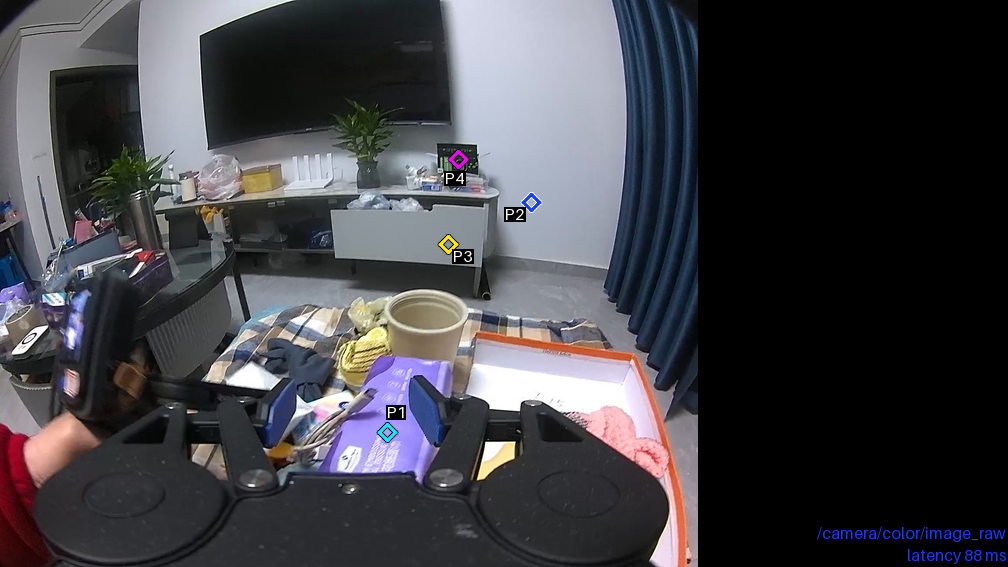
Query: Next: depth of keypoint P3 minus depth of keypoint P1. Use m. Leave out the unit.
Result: 0.98
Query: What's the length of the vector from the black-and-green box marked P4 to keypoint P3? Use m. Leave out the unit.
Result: 0.49
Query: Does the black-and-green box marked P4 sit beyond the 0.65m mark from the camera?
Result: yep
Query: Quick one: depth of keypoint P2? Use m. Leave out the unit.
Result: 1.42
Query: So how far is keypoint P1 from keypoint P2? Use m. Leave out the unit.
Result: 1.63
